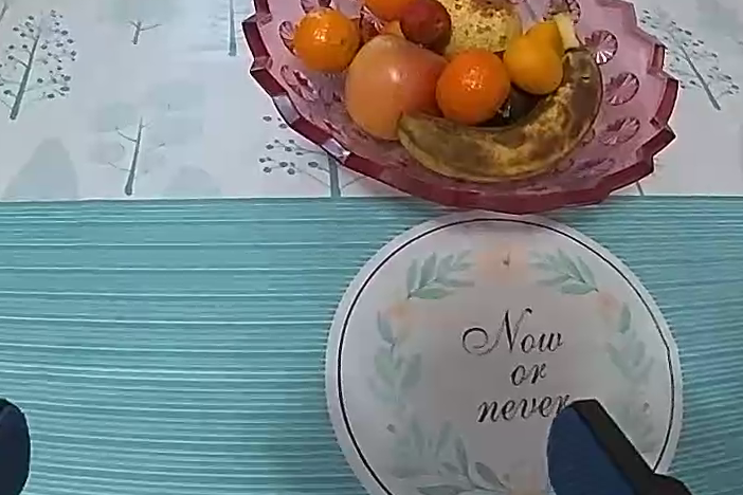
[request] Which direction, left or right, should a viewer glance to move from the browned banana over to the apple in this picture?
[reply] left
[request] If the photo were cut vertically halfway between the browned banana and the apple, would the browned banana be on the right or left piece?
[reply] right
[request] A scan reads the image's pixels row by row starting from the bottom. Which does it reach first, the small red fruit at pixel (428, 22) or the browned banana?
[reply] the browned banana
